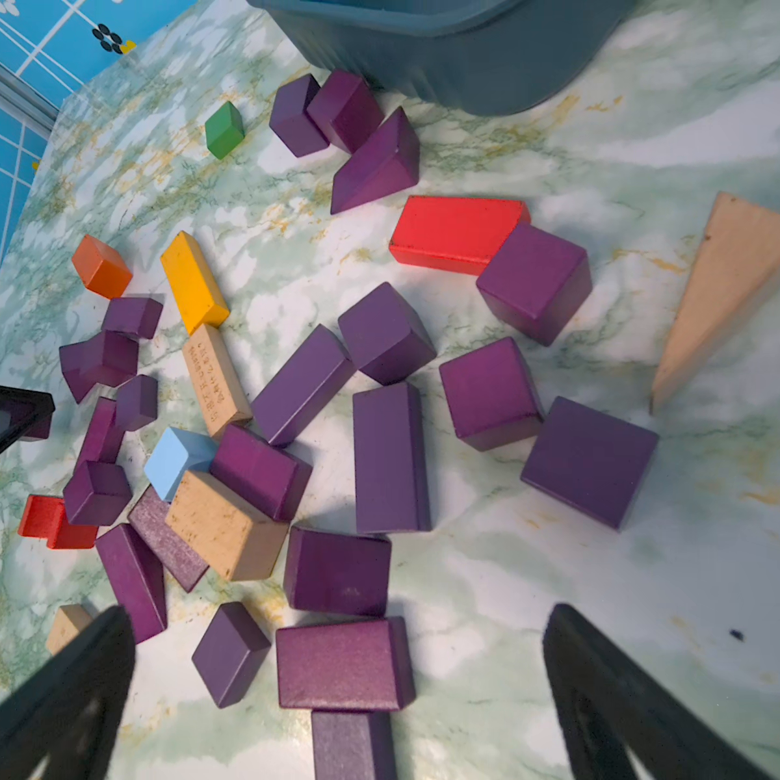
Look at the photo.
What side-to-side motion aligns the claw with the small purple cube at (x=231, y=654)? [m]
left 0.046 m
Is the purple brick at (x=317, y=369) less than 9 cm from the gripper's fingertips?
nope
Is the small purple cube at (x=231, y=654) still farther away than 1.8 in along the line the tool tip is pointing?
yep
